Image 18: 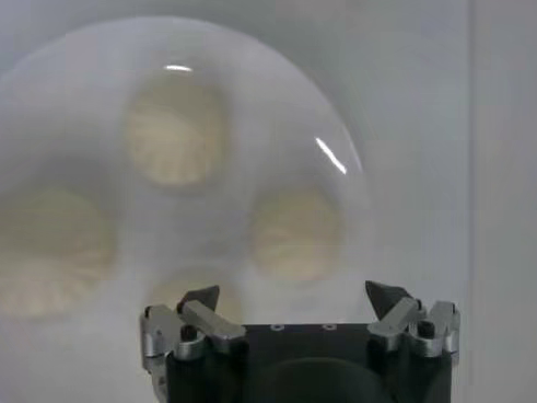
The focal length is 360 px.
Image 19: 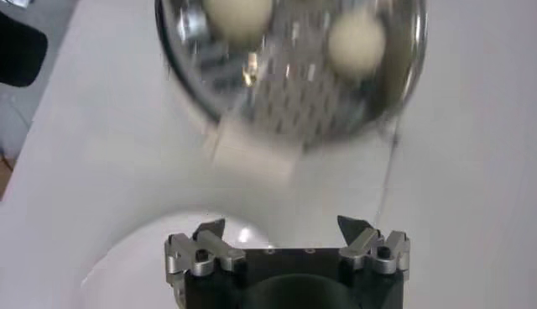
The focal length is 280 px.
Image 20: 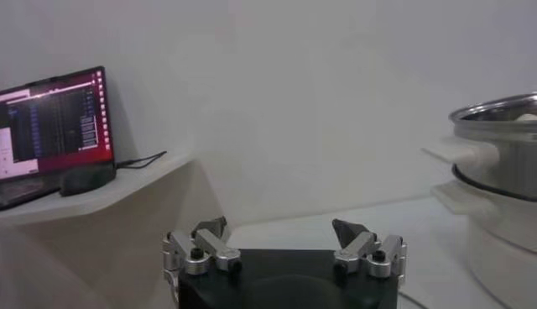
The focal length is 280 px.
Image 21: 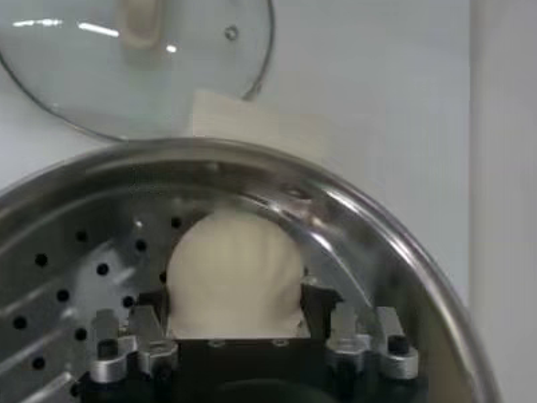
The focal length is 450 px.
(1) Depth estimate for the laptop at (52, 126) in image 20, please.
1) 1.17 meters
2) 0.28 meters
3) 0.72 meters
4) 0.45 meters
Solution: 3)
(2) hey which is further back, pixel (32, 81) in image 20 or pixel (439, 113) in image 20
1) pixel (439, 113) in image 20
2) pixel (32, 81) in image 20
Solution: 2)
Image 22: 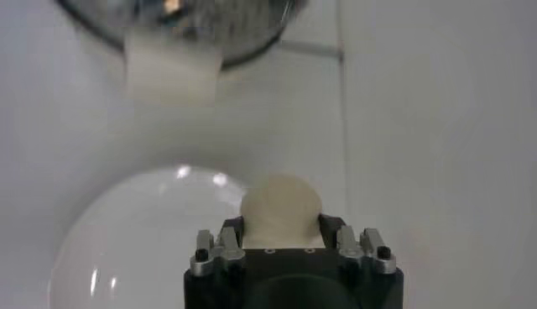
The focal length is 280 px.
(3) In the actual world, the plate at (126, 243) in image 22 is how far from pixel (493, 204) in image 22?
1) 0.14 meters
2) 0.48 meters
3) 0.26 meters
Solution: 2)
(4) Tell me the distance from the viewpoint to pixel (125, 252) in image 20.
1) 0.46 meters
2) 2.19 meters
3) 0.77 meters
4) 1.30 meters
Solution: 3)
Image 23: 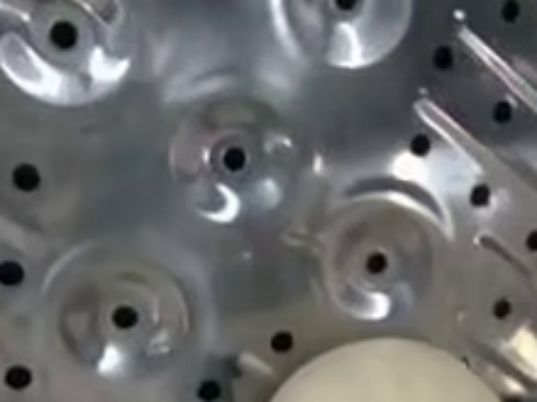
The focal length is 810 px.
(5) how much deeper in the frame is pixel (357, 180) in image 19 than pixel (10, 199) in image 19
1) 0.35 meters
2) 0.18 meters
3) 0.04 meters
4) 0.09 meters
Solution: 2)
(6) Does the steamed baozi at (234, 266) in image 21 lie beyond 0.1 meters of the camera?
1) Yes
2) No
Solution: 1)
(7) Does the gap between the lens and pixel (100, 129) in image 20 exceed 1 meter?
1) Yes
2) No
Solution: 2)
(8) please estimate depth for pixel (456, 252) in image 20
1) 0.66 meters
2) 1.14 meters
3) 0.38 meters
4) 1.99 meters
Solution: 3)
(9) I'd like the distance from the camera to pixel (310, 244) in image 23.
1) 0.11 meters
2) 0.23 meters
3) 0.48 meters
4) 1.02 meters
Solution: 2)
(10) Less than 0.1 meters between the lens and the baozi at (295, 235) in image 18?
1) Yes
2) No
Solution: 2)
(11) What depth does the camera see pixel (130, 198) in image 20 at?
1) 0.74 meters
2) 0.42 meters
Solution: 1)
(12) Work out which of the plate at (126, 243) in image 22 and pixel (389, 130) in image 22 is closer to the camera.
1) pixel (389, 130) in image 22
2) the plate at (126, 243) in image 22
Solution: 2)
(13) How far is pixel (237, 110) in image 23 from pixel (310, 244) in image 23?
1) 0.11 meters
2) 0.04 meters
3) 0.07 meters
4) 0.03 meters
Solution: 2)
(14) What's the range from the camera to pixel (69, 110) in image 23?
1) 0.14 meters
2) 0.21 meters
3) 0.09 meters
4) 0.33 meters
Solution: 2)
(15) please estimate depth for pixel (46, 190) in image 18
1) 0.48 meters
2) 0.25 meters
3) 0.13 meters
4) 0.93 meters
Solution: 2)
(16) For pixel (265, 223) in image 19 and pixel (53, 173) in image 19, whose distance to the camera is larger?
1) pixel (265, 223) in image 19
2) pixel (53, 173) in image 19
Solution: 1)
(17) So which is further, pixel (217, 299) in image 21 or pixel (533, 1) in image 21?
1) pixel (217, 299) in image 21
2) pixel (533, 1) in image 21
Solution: 2)
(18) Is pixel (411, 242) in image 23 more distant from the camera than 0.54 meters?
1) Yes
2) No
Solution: 2)
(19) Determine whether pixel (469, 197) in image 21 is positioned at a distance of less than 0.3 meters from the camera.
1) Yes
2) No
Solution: 2)
